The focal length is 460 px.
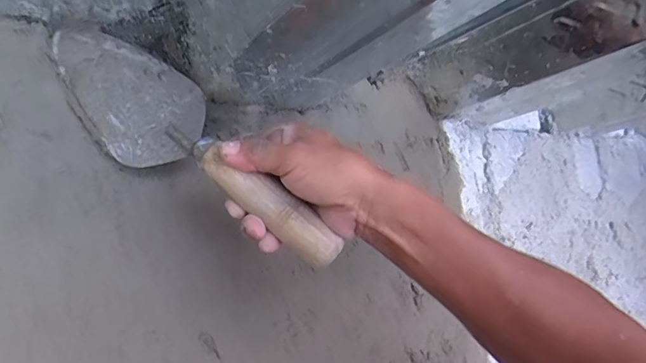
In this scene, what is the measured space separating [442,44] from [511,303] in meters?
0.290

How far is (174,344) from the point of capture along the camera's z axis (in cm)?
37.6

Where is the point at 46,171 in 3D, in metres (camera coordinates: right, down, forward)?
(-0.210, -0.008, 0.347)

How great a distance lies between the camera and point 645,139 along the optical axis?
1003mm

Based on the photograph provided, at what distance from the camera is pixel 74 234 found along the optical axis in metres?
0.351

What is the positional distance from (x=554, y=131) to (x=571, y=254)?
8.47 inches

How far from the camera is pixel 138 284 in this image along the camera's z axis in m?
0.369

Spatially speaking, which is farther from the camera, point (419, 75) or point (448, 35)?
point (419, 75)

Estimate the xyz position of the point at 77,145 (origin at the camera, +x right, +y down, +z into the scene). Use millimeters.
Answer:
(-195, -29, 361)

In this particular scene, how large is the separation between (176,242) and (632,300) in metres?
0.860

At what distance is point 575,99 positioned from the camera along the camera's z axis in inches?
29.73

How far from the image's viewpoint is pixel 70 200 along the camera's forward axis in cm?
35.3

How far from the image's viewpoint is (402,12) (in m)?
0.302

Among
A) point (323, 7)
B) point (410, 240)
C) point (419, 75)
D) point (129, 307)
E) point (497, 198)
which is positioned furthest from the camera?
point (497, 198)

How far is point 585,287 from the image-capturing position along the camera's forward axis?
327mm

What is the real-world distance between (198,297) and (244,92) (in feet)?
0.611

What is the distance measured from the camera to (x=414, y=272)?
1.092ft

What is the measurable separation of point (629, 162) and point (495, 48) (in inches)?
25.30

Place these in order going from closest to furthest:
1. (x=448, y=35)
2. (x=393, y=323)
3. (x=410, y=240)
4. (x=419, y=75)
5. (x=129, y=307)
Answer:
(x=410, y=240)
(x=129, y=307)
(x=448, y=35)
(x=393, y=323)
(x=419, y=75)

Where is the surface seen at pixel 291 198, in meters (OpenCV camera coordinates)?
(-0.023, 0.013, 0.332)

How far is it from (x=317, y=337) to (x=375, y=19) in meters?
0.301

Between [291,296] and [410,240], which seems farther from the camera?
[291,296]

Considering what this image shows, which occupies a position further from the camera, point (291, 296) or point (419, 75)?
point (419, 75)
